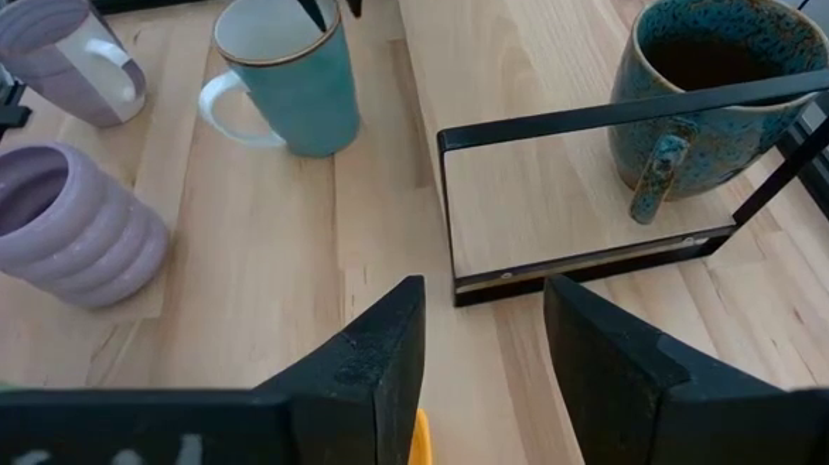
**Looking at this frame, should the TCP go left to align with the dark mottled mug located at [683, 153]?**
No.

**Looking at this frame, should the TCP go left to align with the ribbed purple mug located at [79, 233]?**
Yes.

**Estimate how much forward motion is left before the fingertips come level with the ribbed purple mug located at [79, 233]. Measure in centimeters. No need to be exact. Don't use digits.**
Eighteen centimetres.

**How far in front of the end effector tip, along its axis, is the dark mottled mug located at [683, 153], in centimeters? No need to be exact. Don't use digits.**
Twelve centimetres.

